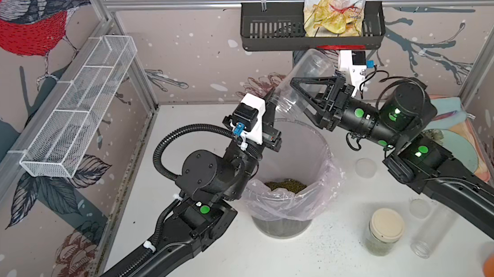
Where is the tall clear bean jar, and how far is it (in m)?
(433, 224), 0.919 m
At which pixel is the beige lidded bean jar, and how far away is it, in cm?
(386, 225), 77.0 cm
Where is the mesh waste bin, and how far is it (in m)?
(279, 228), 0.849 m
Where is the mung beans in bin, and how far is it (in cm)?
(288, 183), 99.5 cm
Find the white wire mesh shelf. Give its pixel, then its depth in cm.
(93, 79), 87.2 cm
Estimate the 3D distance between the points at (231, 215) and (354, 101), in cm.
28.1
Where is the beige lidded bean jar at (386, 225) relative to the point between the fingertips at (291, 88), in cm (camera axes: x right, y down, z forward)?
22.4, 30.3, 18.9
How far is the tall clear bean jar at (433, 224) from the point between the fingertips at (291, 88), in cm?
62.7
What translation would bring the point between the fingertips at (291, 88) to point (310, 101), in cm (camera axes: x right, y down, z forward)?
3.1, 2.9, -5.3
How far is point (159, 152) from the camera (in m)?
0.413
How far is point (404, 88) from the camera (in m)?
0.494
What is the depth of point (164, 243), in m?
0.476
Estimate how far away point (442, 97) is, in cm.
122.7
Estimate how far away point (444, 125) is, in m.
1.151
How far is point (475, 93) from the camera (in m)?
1.216
